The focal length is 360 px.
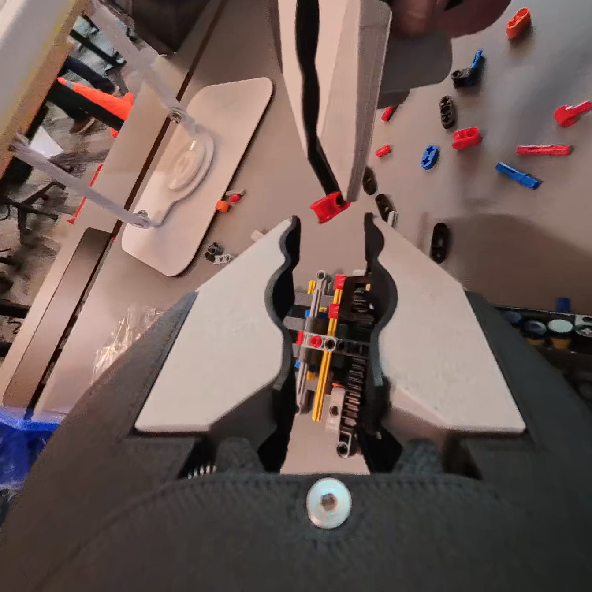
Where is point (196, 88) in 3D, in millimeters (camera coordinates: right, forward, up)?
(-130, 460, 278)

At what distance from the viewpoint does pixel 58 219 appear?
3.321m

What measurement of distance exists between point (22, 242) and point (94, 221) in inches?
157.91

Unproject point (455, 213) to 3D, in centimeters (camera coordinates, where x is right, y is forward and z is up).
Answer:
(9.1, 18.9, 4.8)

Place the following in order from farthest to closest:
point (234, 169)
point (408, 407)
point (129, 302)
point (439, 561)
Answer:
point (129, 302) → point (234, 169) → point (408, 407) → point (439, 561)

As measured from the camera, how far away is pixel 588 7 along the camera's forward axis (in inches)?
6.50

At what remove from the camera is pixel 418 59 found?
0.394ft

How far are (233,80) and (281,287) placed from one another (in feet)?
1.306

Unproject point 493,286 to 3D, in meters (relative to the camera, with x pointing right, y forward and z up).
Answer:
(0.098, 0.167, 0.005)

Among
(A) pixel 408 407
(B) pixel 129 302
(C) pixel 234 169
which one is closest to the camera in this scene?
(A) pixel 408 407

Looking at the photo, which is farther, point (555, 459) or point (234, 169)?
point (234, 169)

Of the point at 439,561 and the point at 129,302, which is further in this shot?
the point at 129,302

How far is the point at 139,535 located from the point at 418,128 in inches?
9.50

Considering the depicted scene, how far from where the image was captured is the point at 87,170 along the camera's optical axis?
10.881 ft

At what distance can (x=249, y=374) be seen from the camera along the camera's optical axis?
7.5 centimetres

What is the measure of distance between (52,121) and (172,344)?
5.956 m

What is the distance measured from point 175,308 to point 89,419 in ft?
0.098

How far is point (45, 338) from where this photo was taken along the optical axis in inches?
20.09

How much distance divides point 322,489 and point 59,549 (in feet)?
0.118

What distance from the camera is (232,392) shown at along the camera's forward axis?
0.072m

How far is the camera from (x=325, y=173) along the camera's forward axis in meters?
0.135

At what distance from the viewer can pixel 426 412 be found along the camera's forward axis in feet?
0.215

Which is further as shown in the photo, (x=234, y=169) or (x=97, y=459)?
(x=234, y=169)
